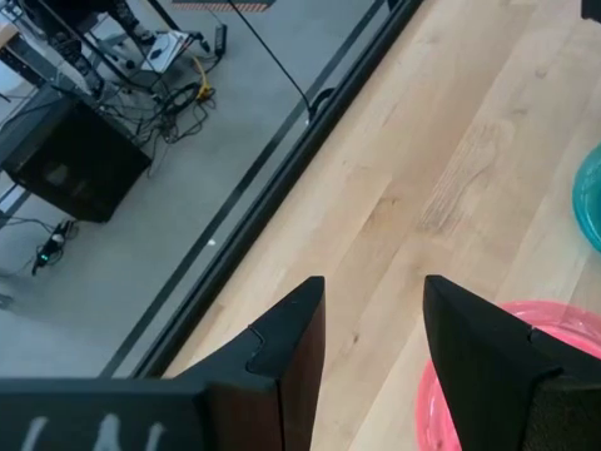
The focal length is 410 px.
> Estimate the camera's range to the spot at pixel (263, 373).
around 5.8 cm
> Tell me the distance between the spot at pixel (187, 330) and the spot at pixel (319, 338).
around 36.4 cm
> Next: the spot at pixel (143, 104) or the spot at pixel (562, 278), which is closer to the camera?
the spot at pixel (562, 278)
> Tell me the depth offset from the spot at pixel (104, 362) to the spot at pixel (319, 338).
around -167.8 cm
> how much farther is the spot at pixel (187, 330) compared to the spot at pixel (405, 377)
around 12.7 cm
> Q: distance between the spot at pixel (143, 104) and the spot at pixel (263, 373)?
around 305.2 cm
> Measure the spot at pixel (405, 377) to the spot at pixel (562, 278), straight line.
around 13.9 cm
